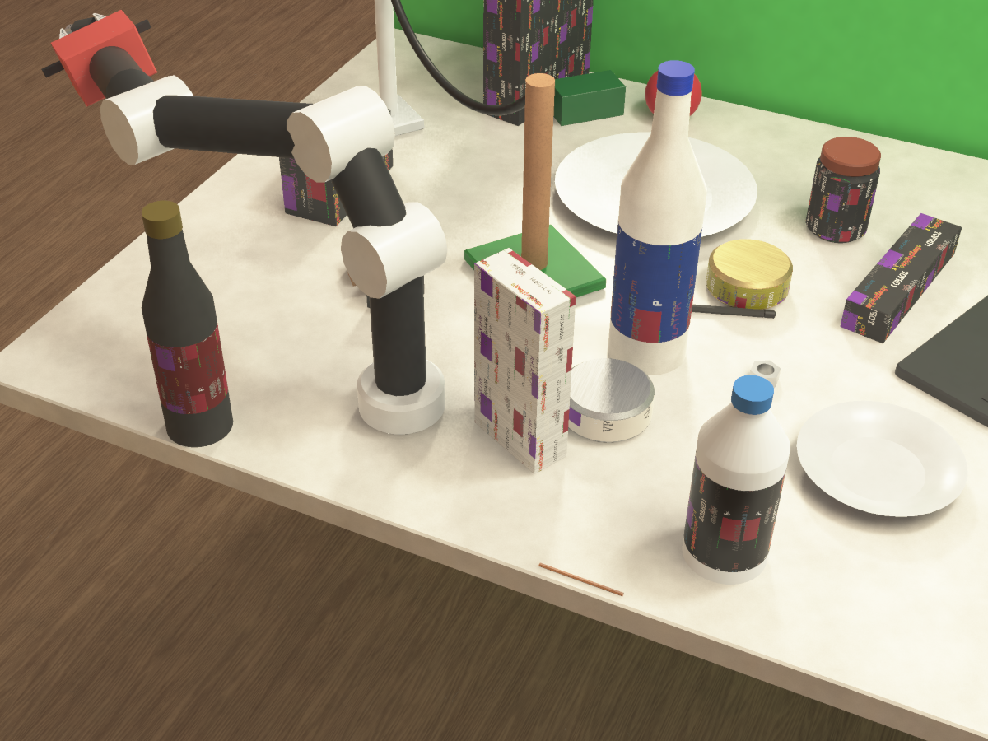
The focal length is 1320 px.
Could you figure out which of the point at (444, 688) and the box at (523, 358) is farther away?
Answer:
The point at (444, 688) is more distant.
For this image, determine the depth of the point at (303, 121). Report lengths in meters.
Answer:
Estimated at 1.06 metres.
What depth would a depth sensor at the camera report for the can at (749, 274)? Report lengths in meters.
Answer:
It's roughly 1.33 metres from the lens.
